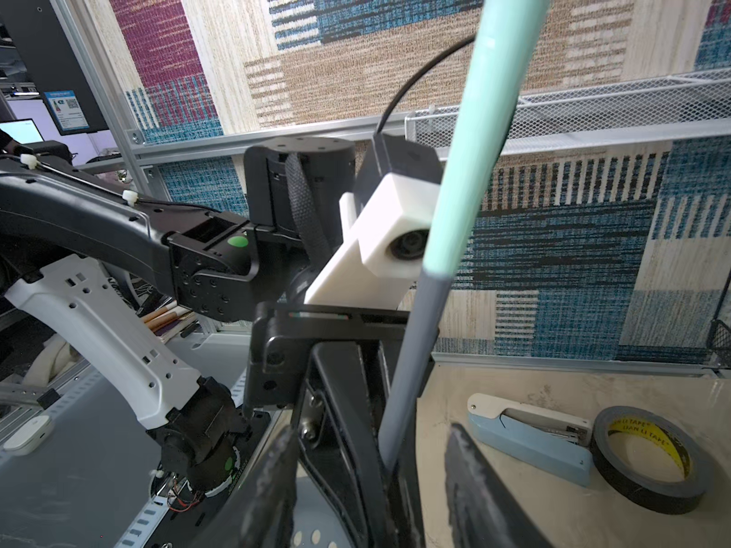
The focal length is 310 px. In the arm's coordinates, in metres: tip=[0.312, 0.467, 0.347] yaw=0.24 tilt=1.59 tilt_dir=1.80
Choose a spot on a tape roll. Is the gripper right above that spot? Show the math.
Tape roll: pixel (668, 497)
Spot straight below the gripper: (386, 509)
Gap right in the image ≈ 0.276 m
Gap up in the image ≈ 0.135 m
Image right, in the arm's axes = (cos(yaw), sin(yaw)) = (cos(0.24), sin(0.24)) = (0.971, 0.238)
Image up, in the arm's axes = (-sin(yaw), cos(yaw)) = (-0.238, 0.971)
Move = gap right × image right + gap up × image up = 0.276 × (0.971, 0.238) + 0.135 × (-0.238, 0.971) = (0.236, 0.197) m
Goal = tip + move = (0.312, 0.467) + (0.236, 0.197) = (0.548, 0.664) m
Distance to move = √(0.236² + 0.197²) = 0.307 m
Lined up (within 0.02 m)? 0.307 ≥ 0.02, so no
